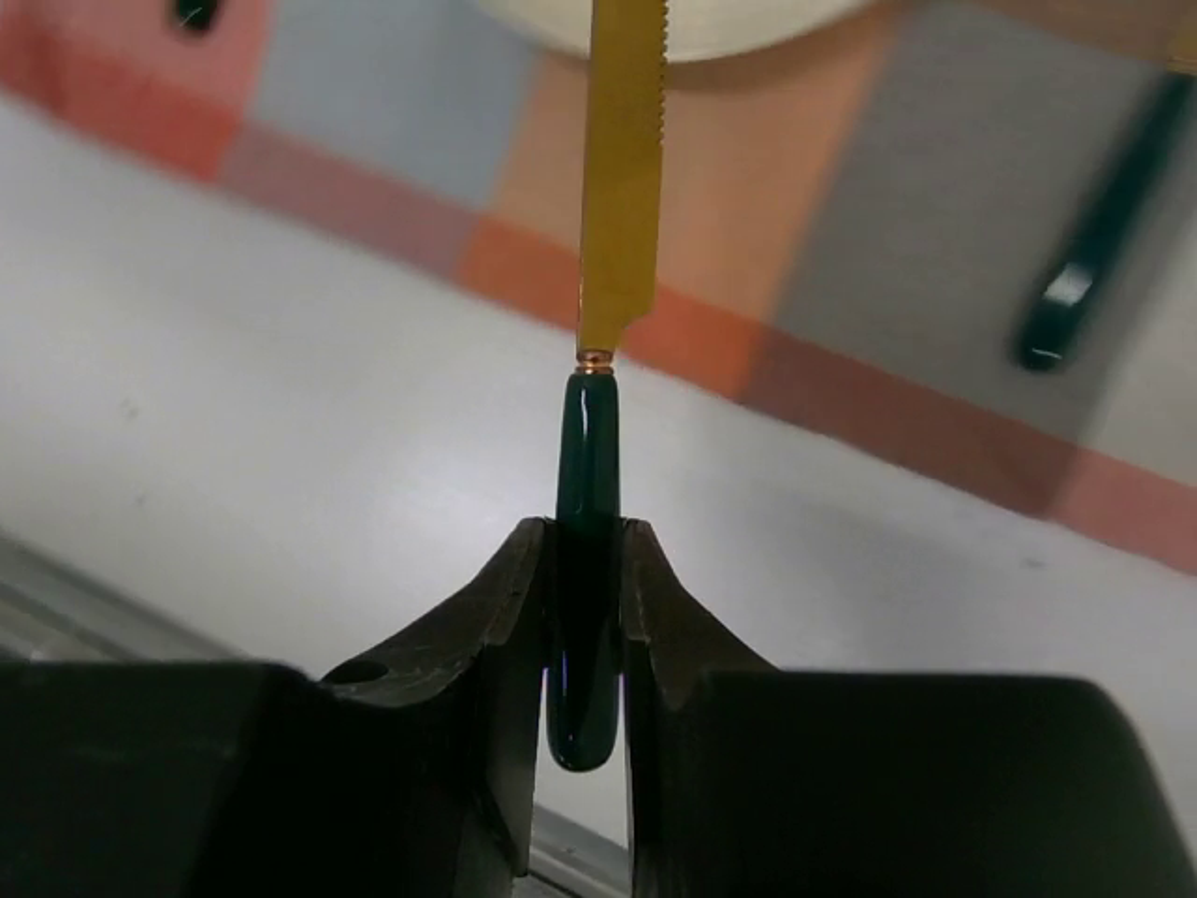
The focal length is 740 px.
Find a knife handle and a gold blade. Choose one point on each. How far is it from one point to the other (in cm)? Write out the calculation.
Knife handle: at (1067, 298), depth ≈ 21.2 cm
Gold blade: at (625, 103), depth ≈ 13.4 cm
Offset across the image ≈ 13.2 cm
Depth offset = 21.2 - 13.4 = 7.8 cm
Total distance = sqrt(offset across the image^2 + depth offset^2) = sqrt(13.2^2 + 7.8^2) = 15.3 cm
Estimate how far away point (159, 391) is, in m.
0.302
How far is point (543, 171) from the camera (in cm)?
24.4
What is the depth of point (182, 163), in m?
0.274
